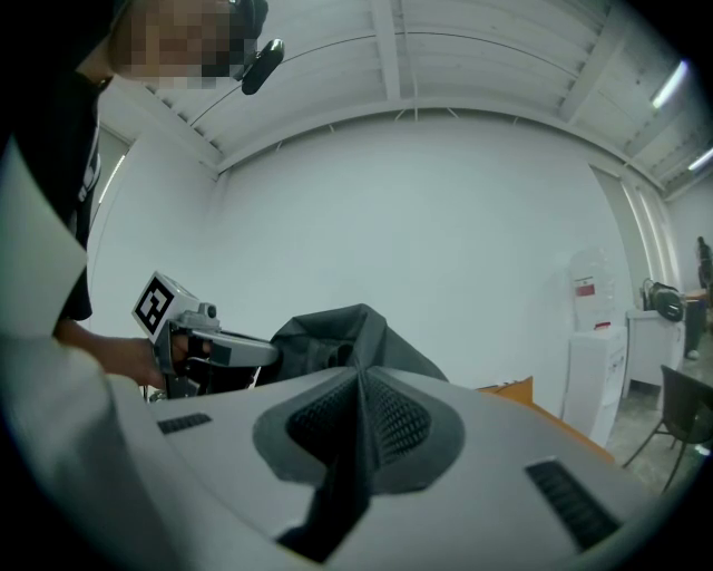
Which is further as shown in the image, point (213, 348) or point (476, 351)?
point (476, 351)

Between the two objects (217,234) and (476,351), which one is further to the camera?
(217,234)

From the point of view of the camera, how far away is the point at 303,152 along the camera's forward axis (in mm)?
1216

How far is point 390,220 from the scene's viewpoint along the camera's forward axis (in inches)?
37.78

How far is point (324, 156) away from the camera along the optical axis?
115.2 cm

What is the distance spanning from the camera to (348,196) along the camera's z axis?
1.043 m

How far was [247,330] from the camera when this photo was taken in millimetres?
1039

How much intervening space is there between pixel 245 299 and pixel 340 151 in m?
1.355

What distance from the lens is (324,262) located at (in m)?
1.003

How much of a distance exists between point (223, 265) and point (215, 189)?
0.993 m

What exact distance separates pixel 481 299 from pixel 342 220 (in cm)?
93.7

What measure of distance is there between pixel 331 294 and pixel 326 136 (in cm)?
139.6

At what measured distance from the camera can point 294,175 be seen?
118.5 cm

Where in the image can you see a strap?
(340, 491)

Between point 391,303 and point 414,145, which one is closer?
point 391,303

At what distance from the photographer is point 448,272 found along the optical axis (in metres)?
0.846

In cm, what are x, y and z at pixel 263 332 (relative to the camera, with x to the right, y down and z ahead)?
(-64.8, 32.7, 100.7)

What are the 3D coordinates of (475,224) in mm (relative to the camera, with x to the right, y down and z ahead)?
(675, -349, 847)
